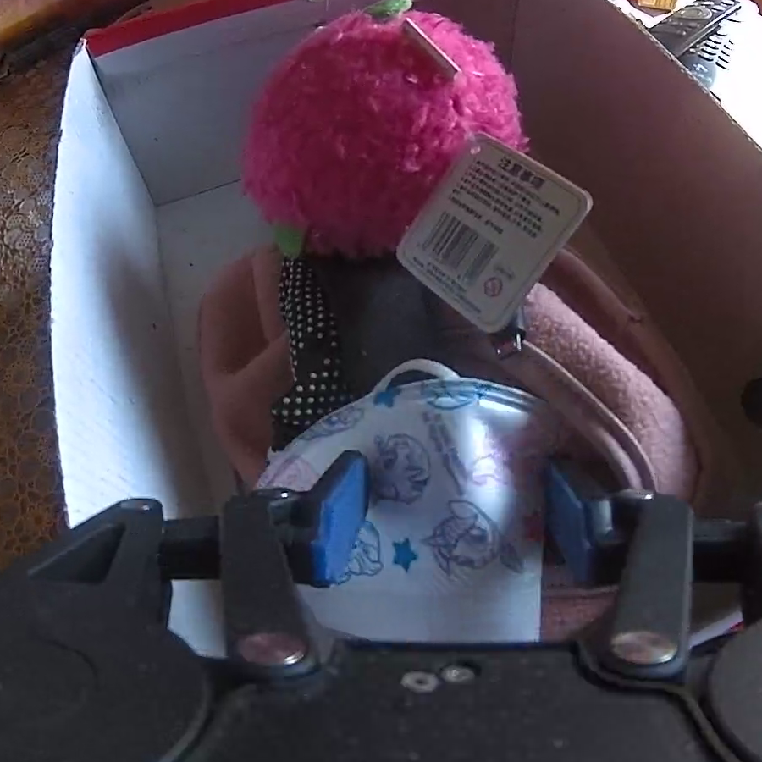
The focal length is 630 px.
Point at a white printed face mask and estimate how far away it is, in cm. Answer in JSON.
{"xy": [439, 505], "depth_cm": 14.3}
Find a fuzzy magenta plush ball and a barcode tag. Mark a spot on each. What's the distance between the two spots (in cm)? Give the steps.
Fuzzy magenta plush ball: at (372, 132), depth ≈ 16.8 cm
Barcode tag: at (495, 229), depth ≈ 16.5 cm
Gap in the image plane ≈ 4.4 cm
Depth gap = 16.8 - 16.5 = 0.3 cm
Distance = sqrt(gap in the image plane^2 + depth gap^2) = sqrt(4.4^2 + 0.3^2) = 4.4 cm
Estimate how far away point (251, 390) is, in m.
0.207
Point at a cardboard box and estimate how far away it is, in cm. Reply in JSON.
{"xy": [686, 181], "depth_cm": 21.2}
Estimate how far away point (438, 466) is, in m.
0.145
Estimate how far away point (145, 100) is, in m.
0.250
